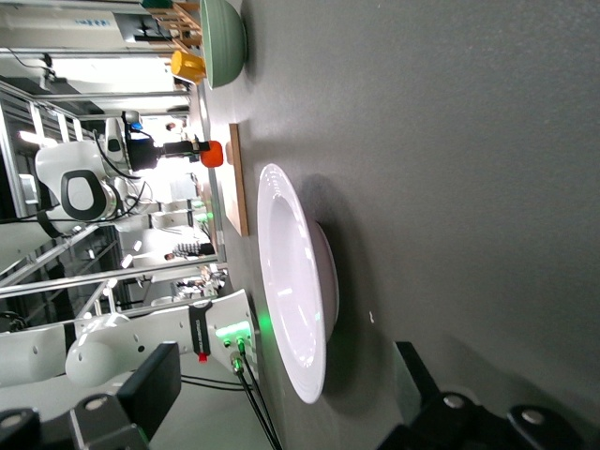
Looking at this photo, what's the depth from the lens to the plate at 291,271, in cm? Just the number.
39.1
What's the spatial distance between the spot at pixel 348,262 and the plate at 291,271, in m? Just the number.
0.129
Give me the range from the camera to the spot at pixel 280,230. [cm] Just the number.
39.1
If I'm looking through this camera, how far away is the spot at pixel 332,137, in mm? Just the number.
270
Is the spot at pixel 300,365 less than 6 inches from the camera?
No
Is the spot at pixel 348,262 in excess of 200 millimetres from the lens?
Yes
